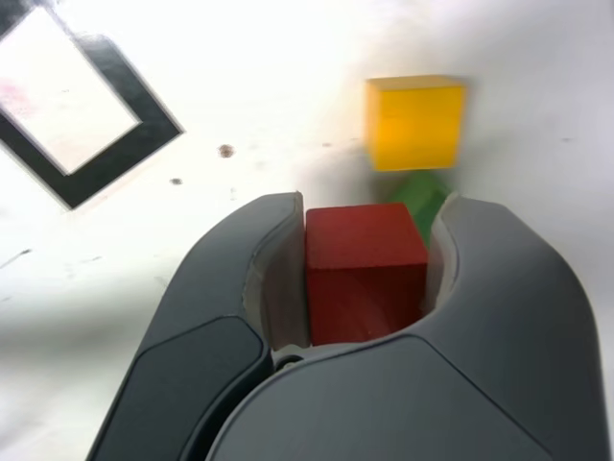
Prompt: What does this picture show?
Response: It shows a grey gripper with a red block between its jaws, above a white surface with yellow and green blocks close by.

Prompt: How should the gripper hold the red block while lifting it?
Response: Firmly, by two opposite sides.

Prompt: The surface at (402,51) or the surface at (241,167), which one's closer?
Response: the surface at (402,51)

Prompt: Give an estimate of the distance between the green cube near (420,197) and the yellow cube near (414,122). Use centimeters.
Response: approximately 4.6 centimeters

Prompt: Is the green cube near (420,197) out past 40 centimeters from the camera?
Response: nope

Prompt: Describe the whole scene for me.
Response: A grey gripper is seen from above, with a red block between its jaws. A yellow block and a partly hidden green block are nearby on a white, speckled surface. Part of a black outlined shape is visible in the upper left corner.

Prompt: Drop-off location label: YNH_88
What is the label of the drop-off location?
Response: The drop-off location label is YNH_88.

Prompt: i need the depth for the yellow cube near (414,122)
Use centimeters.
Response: approximately 17.8 centimeters

